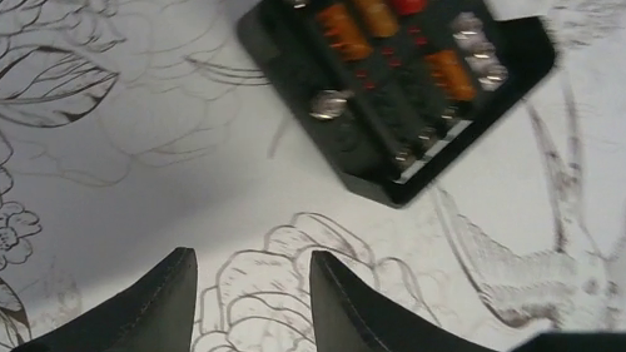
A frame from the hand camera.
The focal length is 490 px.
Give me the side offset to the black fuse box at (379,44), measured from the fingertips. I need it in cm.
right 4.8 centimeters

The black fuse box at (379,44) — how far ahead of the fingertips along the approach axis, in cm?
6.5 centimeters

